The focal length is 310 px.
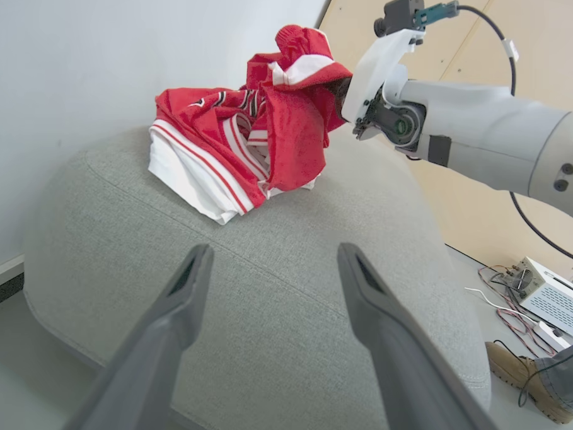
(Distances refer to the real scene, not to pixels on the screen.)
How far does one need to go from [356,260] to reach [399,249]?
324mm

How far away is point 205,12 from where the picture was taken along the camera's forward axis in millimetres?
613

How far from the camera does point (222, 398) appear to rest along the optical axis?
31.3 centimetres

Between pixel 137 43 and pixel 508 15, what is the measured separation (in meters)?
1.45

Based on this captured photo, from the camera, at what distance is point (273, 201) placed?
1.164 feet

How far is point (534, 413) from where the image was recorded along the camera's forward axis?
842mm

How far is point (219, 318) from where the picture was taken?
28.6 centimetres

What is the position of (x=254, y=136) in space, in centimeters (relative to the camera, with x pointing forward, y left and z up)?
(36.7, 3.8, 9.3)

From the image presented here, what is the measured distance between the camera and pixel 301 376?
0.28 metres

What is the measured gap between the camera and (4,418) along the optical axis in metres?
0.34

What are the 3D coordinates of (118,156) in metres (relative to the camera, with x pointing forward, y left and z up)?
(0.323, 0.182, 0.063)

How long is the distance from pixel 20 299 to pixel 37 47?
0.39 meters

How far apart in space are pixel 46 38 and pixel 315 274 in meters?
0.41

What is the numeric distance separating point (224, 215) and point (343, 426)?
23.8 centimetres

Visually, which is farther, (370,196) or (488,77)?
(488,77)

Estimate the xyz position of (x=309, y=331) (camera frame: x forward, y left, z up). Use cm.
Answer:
(28.4, -2.2, -10.9)

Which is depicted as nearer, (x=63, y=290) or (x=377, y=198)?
(x=63, y=290)

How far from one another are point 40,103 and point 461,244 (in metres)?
1.74

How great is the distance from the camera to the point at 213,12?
63.2 centimetres

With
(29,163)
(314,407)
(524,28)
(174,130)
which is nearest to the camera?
(314,407)

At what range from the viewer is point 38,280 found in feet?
1.07

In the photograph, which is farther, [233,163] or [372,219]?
[372,219]

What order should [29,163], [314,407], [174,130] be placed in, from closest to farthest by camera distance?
[314,407]
[174,130]
[29,163]
